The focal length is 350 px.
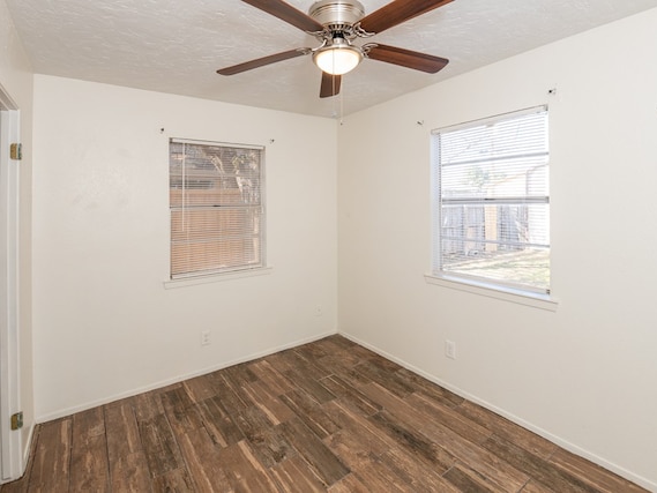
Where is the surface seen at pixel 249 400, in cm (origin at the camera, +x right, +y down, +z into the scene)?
(-62, 122, 280)

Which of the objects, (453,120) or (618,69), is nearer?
(618,69)

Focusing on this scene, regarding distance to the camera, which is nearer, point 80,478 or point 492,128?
point 80,478

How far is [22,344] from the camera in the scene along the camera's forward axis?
2175mm

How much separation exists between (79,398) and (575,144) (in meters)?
3.88

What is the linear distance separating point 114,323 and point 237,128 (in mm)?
1999

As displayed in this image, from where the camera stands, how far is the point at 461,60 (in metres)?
2.41

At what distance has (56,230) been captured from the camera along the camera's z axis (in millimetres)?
2576

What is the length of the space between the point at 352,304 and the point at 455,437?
1.84m

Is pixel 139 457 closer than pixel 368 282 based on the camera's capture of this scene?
Yes

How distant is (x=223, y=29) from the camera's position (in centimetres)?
197

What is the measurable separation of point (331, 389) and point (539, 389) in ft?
5.01

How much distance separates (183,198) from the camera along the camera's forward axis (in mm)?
3131

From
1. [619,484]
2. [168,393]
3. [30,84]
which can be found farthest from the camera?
[168,393]

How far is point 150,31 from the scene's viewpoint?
1991 millimetres

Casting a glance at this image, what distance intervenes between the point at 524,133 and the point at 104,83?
3.10 m

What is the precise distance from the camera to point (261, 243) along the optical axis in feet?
11.9

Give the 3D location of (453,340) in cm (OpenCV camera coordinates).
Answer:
(102, 77, 287)

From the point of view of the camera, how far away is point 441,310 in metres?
2.95

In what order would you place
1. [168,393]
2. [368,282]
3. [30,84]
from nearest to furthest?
1. [30,84]
2. [168,393]
3. [368,282]

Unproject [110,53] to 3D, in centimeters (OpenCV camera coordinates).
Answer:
(-138, -122, 223)

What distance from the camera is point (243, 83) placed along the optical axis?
2782 millimetres

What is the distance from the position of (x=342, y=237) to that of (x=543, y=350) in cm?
230
